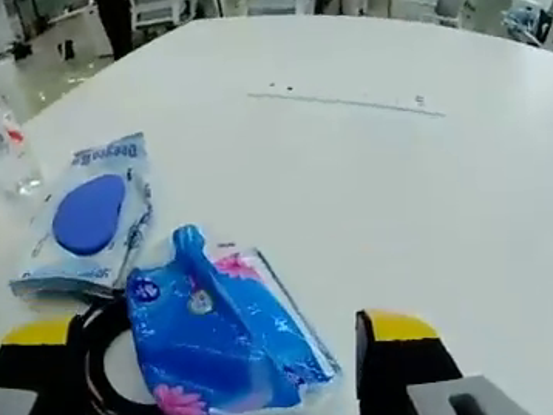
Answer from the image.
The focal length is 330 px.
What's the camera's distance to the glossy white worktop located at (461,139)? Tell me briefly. Maybe 34.5 cm.
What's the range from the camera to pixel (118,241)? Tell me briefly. Depth: 25.2 cm.
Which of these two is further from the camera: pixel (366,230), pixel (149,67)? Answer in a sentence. It's pixel (149,67).
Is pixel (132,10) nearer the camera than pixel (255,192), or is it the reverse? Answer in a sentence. Pixel (255,192) is the nearer one.
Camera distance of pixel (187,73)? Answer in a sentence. It's about 56.0 cm away.
